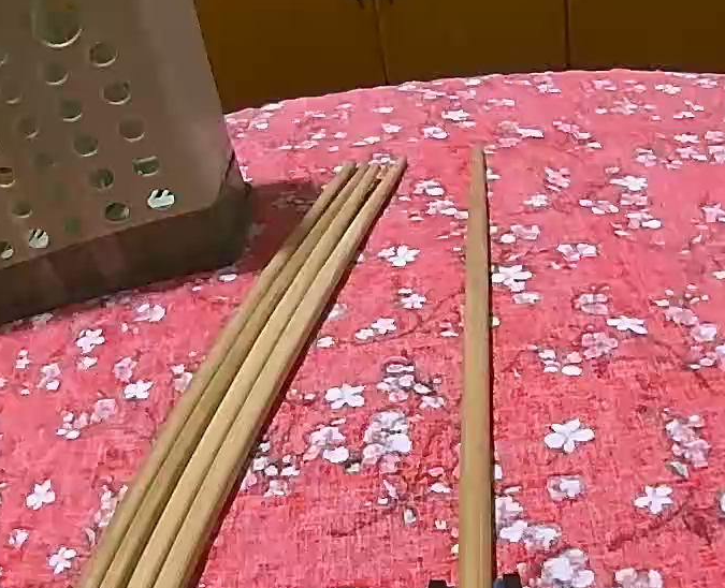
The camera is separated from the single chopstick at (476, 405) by 0.154 meters.
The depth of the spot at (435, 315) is 0.191 meters.
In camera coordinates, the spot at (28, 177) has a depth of 0.214 meters.
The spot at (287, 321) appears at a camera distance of 0.196 meters.
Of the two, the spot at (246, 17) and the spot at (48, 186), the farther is the spot at (246, 17).
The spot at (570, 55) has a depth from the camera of 1.280 meters.
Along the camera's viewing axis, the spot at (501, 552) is 0.126 meters out.
